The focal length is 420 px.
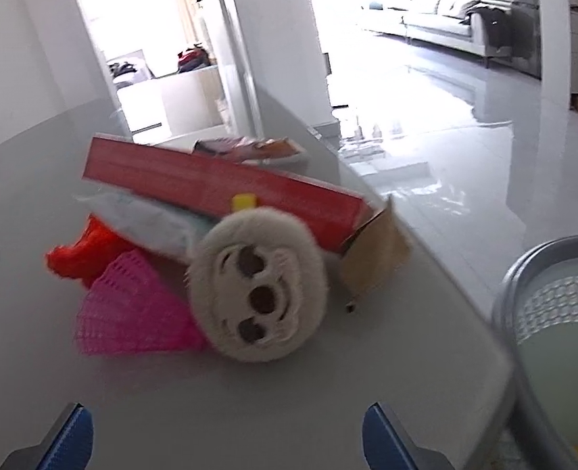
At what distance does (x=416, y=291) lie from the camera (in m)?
0.24

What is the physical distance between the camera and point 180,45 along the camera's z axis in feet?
14.86

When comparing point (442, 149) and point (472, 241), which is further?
point (442, 149)

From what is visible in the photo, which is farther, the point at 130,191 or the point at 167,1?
the point at 167,1

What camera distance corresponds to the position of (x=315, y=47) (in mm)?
2250

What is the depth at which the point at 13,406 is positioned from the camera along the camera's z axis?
0.666ft

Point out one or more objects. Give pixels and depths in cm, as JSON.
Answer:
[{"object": "grey table", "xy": [197, 430], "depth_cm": 18.2}]

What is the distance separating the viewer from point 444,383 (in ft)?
0.62

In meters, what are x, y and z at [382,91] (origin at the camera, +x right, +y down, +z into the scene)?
(0.809, -1.221, 3.316)

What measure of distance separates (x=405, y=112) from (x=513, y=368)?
9.571 ft

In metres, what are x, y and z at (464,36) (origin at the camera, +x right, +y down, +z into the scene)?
(1.995, -2.278, 3.990)

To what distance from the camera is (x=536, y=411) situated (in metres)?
0.18

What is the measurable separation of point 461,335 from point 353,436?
0.280 ft

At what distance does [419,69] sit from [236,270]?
4304 millimetres

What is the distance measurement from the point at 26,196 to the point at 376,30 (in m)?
6.18

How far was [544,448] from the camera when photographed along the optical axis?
0.17 meters

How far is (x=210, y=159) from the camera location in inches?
10.14

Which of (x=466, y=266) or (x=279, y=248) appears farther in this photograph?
(x=466, y=266)
